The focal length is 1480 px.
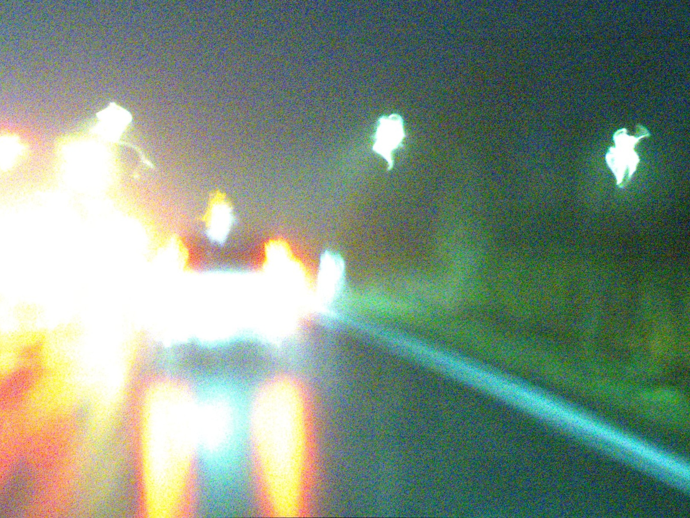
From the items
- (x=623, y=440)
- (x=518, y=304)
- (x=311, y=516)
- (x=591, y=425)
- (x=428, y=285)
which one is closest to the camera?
(x=311, y=516)

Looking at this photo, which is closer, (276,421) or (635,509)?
(635,509)

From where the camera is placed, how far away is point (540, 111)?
31.4 m

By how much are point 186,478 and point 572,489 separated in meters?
7.43

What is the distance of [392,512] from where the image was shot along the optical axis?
794 cm

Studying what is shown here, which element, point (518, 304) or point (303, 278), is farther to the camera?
point (518, 304)

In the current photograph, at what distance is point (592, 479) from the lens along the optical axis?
905cm

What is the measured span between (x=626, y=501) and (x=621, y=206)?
55.8 ft

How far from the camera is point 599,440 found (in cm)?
1118

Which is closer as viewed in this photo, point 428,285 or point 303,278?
point 303,278

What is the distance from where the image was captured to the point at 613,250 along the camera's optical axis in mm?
23691

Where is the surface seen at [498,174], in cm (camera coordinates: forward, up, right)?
(3044, 172, 316)

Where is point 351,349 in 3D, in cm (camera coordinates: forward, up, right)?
(1558, -94, 7)

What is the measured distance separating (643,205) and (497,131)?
800cm

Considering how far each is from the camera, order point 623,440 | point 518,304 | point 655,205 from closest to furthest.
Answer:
point 623,440 < point 655,205 < point 518,304

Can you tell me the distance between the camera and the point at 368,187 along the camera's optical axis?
152 ft

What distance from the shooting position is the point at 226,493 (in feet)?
51.1

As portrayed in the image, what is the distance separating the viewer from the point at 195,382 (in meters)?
15.6

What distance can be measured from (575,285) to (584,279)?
0.60 ft

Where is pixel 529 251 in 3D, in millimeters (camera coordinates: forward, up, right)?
(28206, 135, 3513)

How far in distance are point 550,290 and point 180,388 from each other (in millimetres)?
11996

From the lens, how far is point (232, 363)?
51.3 ft

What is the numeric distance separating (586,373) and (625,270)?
7.33 metres
